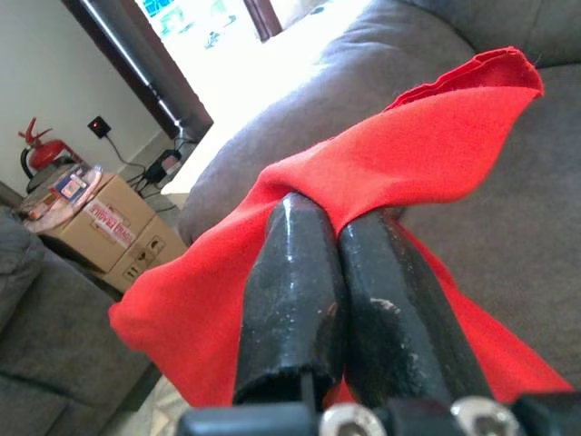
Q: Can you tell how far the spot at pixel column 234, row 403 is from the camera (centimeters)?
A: 6.5
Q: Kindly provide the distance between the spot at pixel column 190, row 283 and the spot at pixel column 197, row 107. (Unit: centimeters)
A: 107.1
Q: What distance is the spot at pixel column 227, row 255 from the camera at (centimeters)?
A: 10.5
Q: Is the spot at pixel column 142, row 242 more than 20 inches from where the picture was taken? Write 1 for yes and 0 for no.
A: 1
